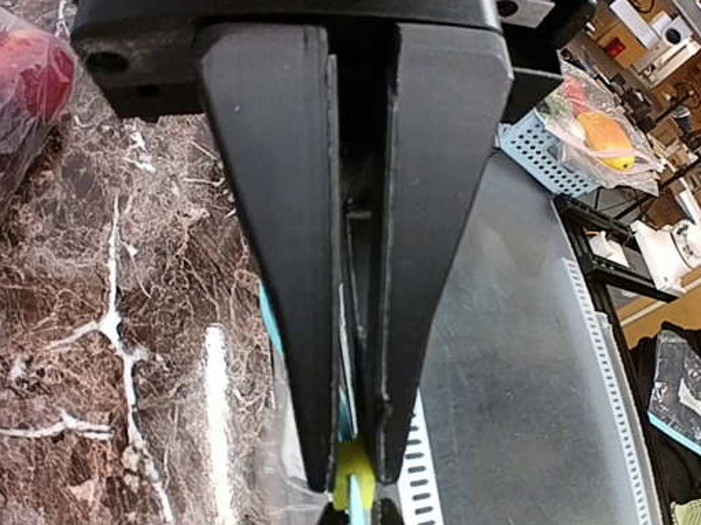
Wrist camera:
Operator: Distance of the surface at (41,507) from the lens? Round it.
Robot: 19 cm
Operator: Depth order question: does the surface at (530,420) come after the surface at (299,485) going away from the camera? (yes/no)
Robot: Yes
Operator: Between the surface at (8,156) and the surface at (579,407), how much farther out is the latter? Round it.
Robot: 27 cm
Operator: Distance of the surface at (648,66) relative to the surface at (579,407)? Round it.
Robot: 497 cm
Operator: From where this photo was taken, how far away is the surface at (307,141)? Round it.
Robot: 7 cm
